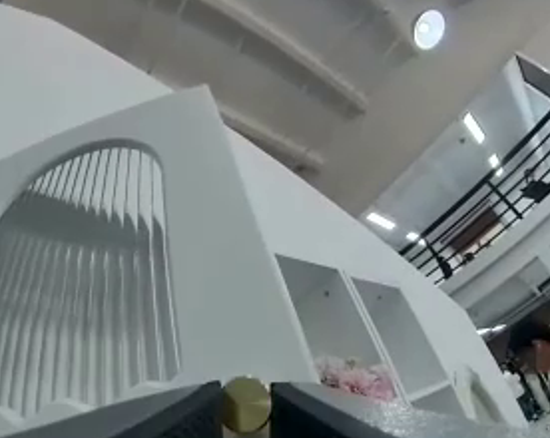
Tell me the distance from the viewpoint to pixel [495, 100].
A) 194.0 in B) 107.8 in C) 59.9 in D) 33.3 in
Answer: A
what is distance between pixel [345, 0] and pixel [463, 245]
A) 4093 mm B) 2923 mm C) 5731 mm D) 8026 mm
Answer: A
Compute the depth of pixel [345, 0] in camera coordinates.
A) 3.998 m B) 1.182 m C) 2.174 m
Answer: A
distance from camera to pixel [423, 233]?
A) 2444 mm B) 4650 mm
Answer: B
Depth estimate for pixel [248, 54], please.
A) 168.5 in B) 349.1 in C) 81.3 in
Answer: A
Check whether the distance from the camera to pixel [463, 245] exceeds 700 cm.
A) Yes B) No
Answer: B
